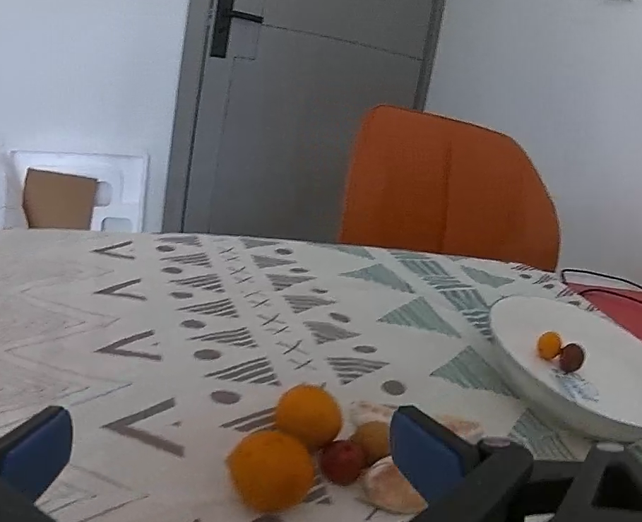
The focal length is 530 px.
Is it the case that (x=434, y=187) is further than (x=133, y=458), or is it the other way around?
(x=434, y=187)

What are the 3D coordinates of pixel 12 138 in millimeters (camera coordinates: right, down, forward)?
(-963, -406, 1432)

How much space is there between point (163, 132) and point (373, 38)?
78.5 cm

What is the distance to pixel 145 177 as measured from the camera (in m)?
1.621

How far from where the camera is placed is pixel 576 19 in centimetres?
116.0

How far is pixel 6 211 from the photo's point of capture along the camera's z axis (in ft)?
4.360

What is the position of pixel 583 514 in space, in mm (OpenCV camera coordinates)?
(42, 38, 67)

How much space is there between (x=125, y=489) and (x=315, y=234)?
5.569ft

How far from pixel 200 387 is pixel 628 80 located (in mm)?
1190

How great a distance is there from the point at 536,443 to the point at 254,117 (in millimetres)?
1521

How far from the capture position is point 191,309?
40.1 centimetres

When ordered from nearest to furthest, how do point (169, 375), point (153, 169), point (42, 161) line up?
point (169, 375) < point (42, 161) < point (153, 169)

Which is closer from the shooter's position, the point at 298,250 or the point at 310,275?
the point at 310,275

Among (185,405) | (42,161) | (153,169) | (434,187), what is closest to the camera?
(185,405)

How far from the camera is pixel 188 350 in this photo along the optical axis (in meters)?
0.342

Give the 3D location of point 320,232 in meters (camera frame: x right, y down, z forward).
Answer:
(-0.002, -0.102, 1.909)

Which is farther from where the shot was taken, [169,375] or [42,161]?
[42,161]

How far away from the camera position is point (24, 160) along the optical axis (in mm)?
1462

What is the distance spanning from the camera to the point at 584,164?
3.867ft

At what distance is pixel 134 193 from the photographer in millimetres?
1622

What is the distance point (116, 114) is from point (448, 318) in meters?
1.393

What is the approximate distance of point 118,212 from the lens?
162.4 centimetres

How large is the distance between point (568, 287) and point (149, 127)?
134.9cm
